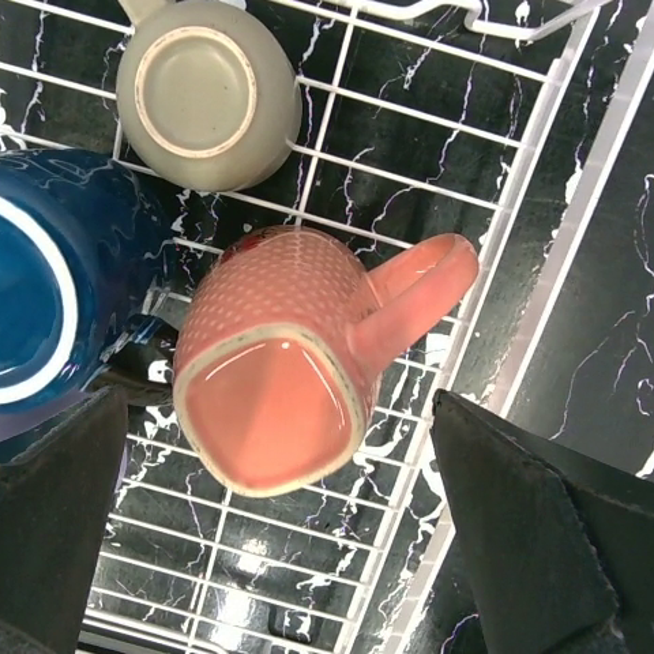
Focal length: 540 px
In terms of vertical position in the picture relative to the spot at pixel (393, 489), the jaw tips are further up.
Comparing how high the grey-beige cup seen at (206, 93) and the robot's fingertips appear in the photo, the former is higher.
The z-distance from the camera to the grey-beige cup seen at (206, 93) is 17.0 centimetres.
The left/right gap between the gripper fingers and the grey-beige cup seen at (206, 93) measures 2.2 centimetres to the left.
